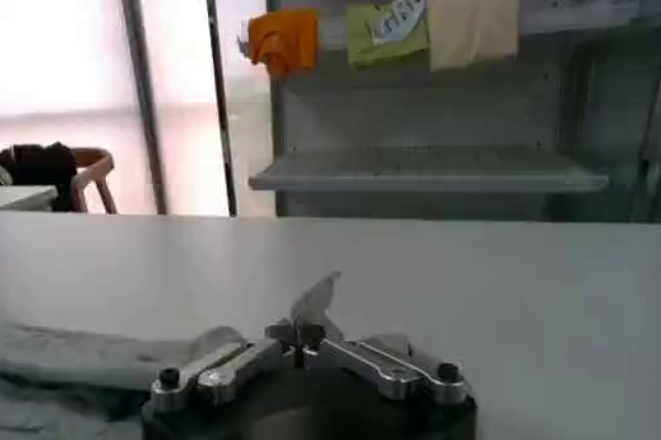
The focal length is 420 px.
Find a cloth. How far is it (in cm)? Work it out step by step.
Pixel: (283, 31)
Endpoints: (249, 42), (318, 42)
Span in the image = 318 − 249 = 69 px
Actual span ≈ 18.4 cm
Distance from the camera = focal length × actual span ÷ span in the image = 420 × 18.4 ÷ 69 = 112.0 cm
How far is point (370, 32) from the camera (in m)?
1.02
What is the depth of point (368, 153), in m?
1.39
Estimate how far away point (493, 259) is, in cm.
47.6
